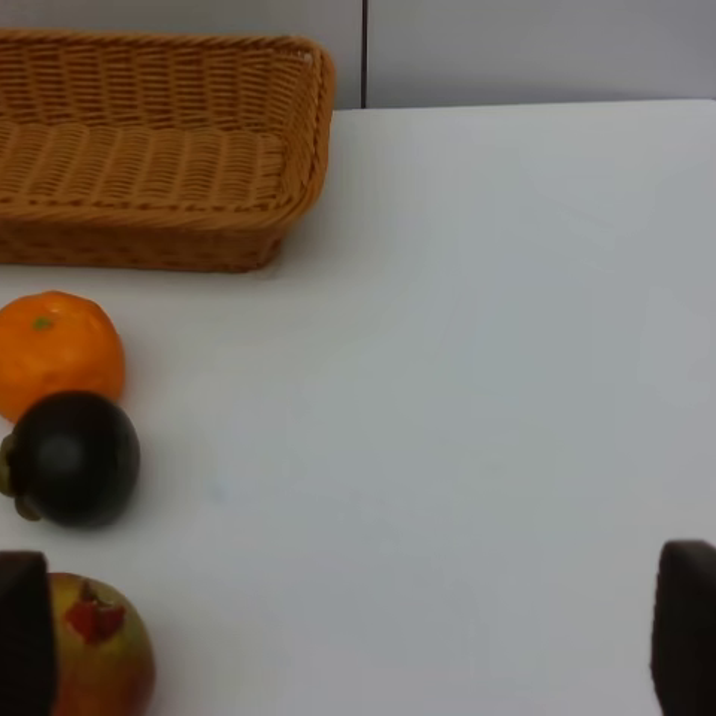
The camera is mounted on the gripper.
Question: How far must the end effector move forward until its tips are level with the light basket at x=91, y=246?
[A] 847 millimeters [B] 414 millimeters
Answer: B

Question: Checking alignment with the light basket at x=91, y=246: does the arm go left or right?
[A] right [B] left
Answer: B

